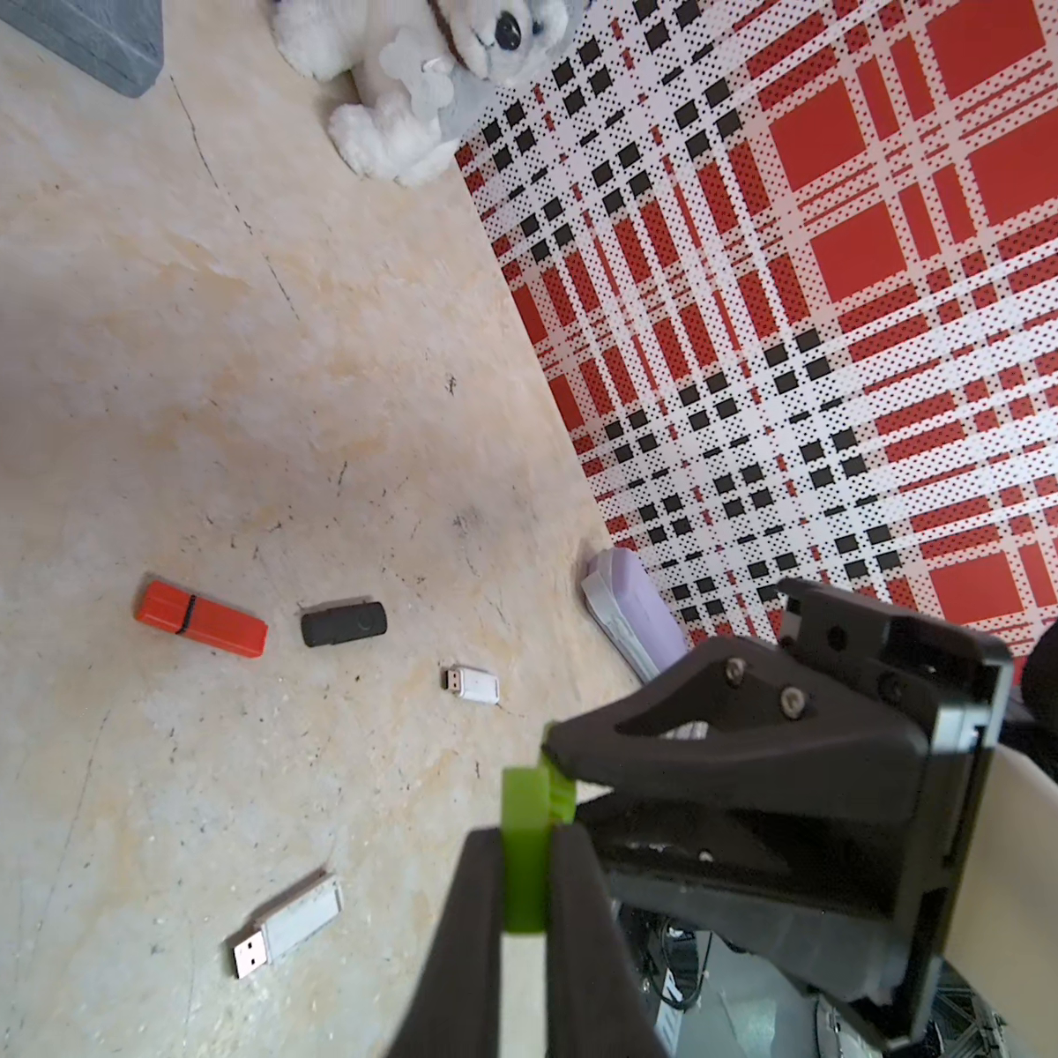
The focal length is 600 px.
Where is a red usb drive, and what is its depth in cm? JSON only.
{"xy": [174, 611], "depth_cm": 26.0}
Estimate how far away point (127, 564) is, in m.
0.256
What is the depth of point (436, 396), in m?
0.491
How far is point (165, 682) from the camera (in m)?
0.255
